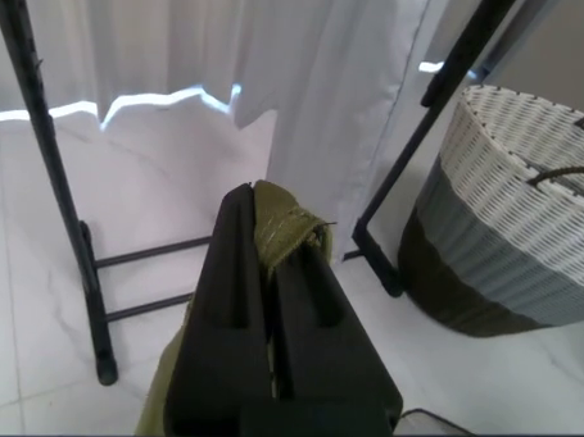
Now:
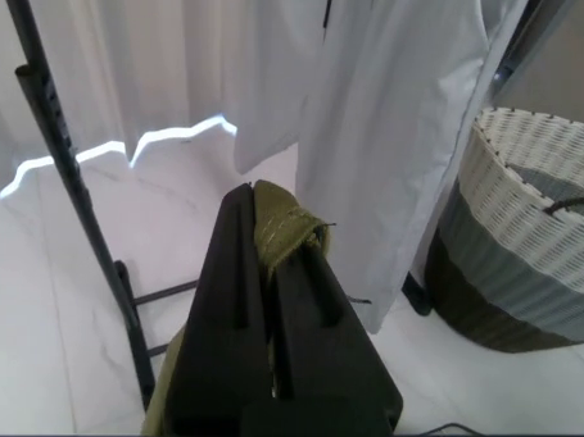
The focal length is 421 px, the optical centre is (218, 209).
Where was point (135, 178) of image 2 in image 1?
[106, 141]
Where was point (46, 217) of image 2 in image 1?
[5, 172]
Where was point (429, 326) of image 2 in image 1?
[398, 306]
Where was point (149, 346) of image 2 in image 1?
[108, 311]
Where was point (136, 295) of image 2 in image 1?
[98, 257]
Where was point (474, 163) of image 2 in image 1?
[458, 135]
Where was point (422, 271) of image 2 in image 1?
[396, 250]
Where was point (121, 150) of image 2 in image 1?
[92, 111]
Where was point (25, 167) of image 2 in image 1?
out of view
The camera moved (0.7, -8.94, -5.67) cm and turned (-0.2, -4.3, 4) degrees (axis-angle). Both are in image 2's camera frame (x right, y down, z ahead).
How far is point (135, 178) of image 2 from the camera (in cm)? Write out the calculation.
In image 1: (106, 141)
Lens distortion: small
Without the rotation = (106, 141) rotated by (0.2, 4.3, -4) degrees = (135, 147)
Shift in y = 147 - 178 = -31 px
Pixels from centre = 147 - 209 = -62 px
Depth = (focal length * move down - pixels from centre * move ahead) / shift = (421 * (-8.94) - (-62) * (-5.67)) / (-31) = (-3763.74 - 351.54) / (-31) = -4115.28 / (-31) = 132.8 cm
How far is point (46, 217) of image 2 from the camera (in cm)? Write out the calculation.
In image 1: (5, 172)
Lens distortion: small
Without the rotation = (5, 172) rotated by (0.2, 4.3, -4) degrees = (41, 185)
Shift in y = 185 - 217 = -32 px
Pixels from centre = 185 - 209 = -24 px
Depth = (focal length * move down - pixels from centre * move ahead) / shift = (421 * (-8.94) - (-24) * (-5.67)) / (-32) = (-3763.74 - 136.08) / (-32) = -3899.82 / (-32) = 121.9 cm
